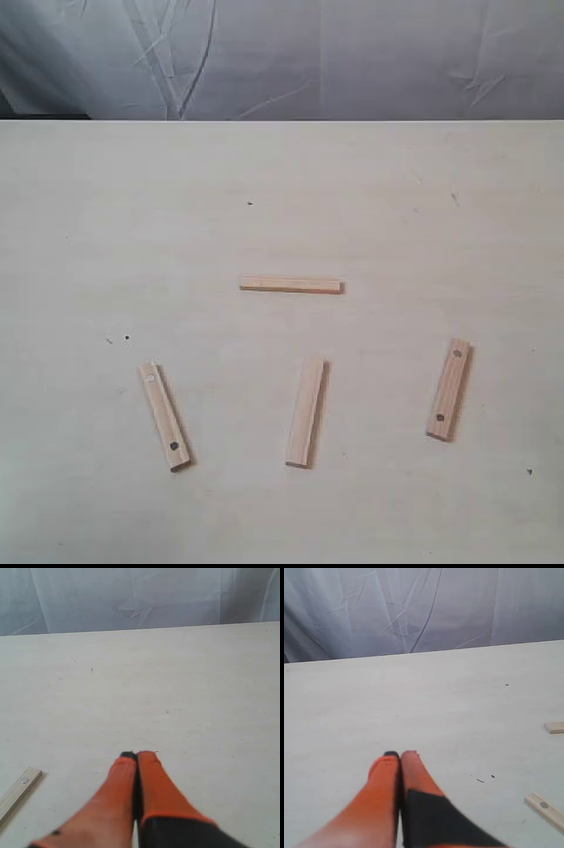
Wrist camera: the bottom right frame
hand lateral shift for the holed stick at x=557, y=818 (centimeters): right 15.8
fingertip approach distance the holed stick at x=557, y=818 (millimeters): 128
